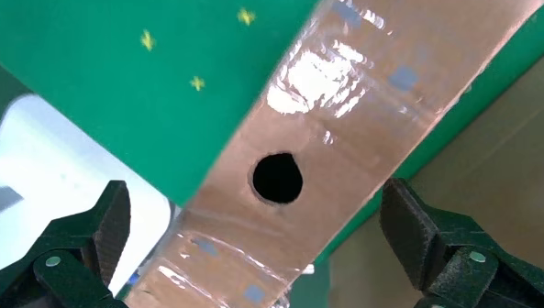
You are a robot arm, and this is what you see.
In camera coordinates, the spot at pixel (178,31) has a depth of 13 in.
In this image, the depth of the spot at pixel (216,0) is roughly 12 in.
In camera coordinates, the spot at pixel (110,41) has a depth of 13 in.
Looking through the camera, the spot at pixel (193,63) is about 13 in away.
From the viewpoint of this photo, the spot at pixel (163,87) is 14 in away.
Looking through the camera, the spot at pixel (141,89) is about 14 in away.
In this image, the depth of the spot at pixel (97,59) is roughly 14 in.
